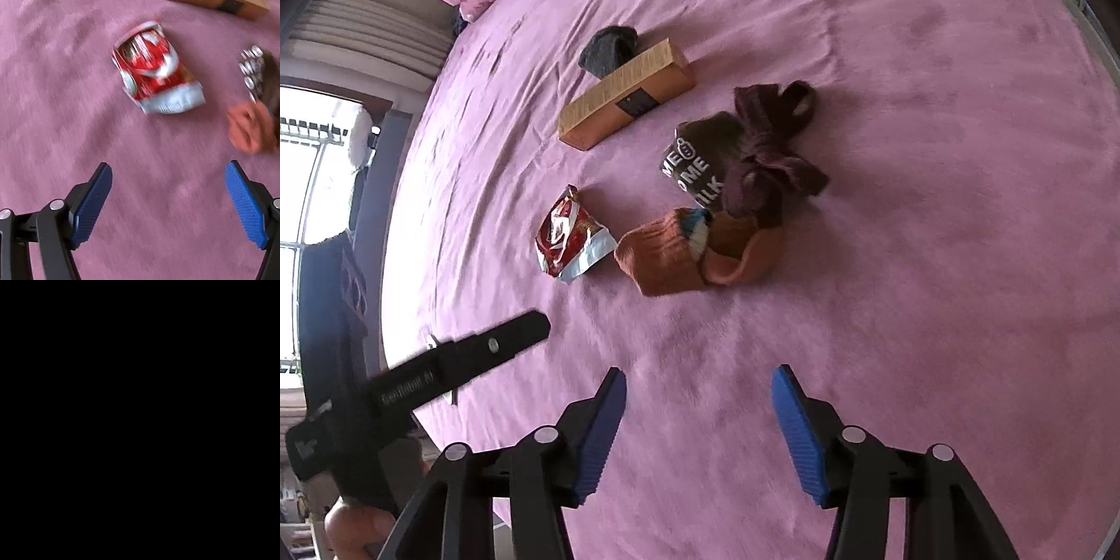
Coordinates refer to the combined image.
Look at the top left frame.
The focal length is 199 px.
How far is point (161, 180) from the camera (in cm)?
18.1
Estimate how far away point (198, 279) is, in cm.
18.6
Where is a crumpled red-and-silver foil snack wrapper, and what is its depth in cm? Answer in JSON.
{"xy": [157, 72], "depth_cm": 16.0}
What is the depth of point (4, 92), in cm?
14.2
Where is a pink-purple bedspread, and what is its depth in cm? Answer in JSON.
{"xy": [23, 80], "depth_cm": 14.8}
